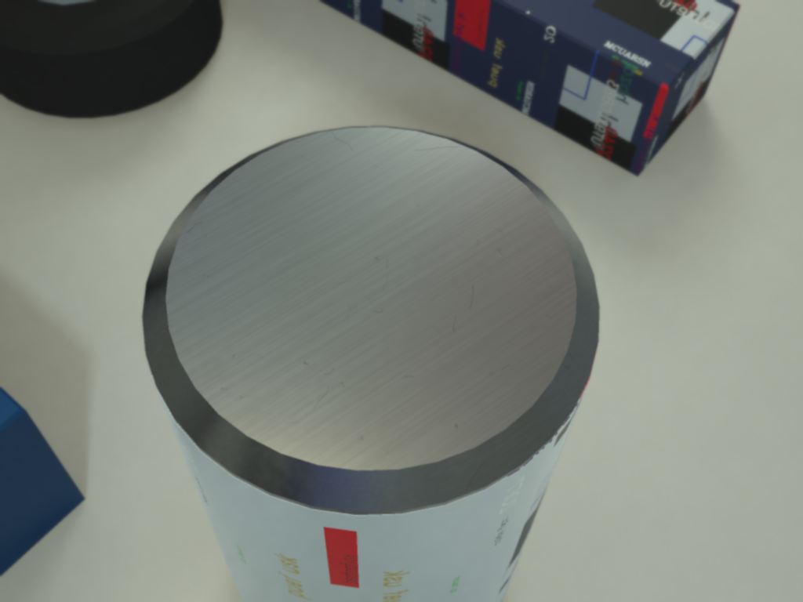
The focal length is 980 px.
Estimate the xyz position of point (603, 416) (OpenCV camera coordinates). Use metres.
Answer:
(0.054, 0.031, 0.264)

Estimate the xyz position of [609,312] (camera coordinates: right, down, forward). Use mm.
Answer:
(60, 3, 282)

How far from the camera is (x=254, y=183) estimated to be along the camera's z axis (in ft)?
0.487

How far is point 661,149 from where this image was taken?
31.6 centimetres

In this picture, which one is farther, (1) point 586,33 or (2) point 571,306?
(1) point 586,33

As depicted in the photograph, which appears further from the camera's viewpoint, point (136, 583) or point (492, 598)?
point (136, 583)

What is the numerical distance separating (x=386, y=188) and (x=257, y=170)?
0.066ft

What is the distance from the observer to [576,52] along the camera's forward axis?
0.289 m

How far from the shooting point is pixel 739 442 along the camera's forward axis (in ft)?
0.856

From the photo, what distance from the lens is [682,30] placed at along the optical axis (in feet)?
0.948

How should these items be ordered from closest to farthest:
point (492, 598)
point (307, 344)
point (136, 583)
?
point (307, 344), point (492, 598), point (136, 583)

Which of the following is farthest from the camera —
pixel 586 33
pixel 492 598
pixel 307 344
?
pixel 586 33

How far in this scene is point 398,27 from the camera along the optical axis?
0.331 meters

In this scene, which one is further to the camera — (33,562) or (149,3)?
(149,3)

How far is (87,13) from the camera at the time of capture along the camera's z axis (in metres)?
0.293

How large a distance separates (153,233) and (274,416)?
17.9 centimetres

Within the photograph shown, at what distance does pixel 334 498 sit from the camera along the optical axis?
0.125m

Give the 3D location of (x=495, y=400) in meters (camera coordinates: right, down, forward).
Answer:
(0.012, 0.013, 0.130)

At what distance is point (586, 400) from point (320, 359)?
14.9 cm

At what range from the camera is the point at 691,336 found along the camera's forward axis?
278 mm

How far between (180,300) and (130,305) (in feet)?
0.492

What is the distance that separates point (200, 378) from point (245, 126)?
7.86 inches
